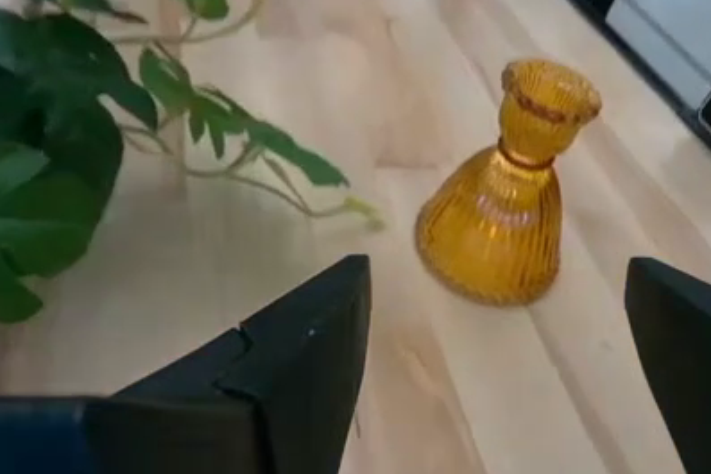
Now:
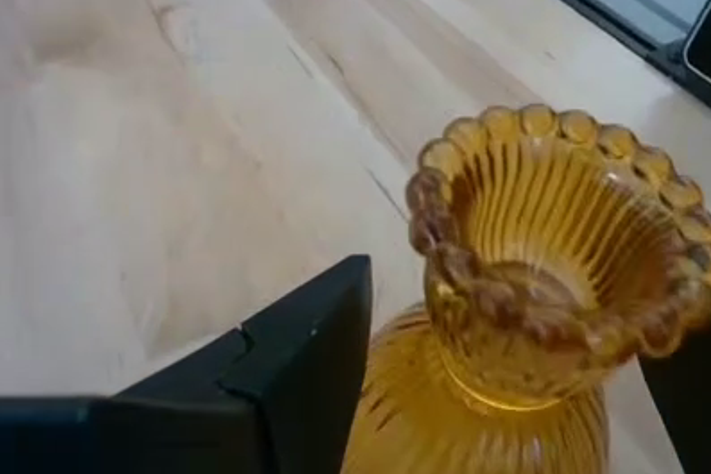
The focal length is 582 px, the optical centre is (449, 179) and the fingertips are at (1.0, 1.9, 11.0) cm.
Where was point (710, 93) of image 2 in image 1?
[710, 139]
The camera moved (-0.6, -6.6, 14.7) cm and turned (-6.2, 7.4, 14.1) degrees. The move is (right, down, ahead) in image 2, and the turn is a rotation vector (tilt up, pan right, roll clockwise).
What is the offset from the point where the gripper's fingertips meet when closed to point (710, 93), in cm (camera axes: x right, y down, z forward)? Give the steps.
In image 1: (710, 139)
Lens distortion: small
With the camera's turn undone = (710, 139) rotated by (6.2, -7.4, -14.1) degrees = (604, 27)
Shift in x = 604 - 710 = -106 px
Pixels from centre = 604 - 449 = 155 px
Depth = (focal length * move right - pixels from centre * move ahead) / shift = (582 * (-0.6) - 155 * 14.7) / (-106) = (-349.2 - 2278.5) / (-106) = -2627.7 / (-106) = 24.8 cm
Right of the camera = (x - centre x) * depth / focal length = (710 - 449) * 24.8 / 582 = 11.1 cm
Down from the camera = (y - centre y) * depth / focal length = (93 - 179) * 24.8 / 582 = -3.7 cm
Offset = (right, down, depth) - fingertips = (11.1, -3.7, 24.8) - (1.0, 1.9, 11.0) = (10.1, -5.6, 13.8) cm
If I closed now, would that point be between the fingertips? no
